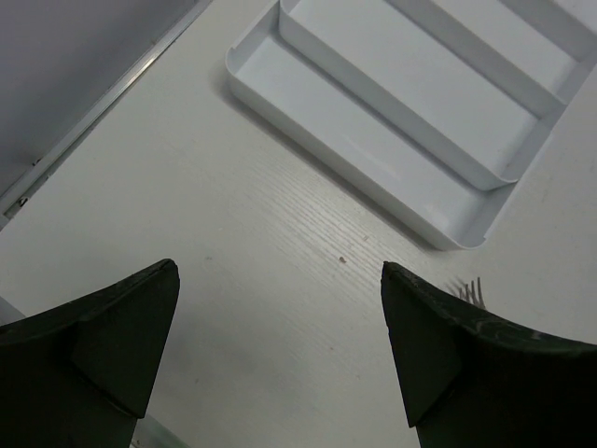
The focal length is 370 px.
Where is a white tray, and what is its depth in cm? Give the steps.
Position in the image: (454, 215)
Opposite edges: (241, 37), (491, 230)
Span in pixels = √((491 - 241)² + (230 - 37)²) = 316 px
Physical span ≈ 26.8 cm
Depth = focal length · physical span / span in pixels = 370 · 26.8 / 316 = 31.4 cm
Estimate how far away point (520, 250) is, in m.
0.351
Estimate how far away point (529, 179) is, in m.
0.361
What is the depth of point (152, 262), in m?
0.322
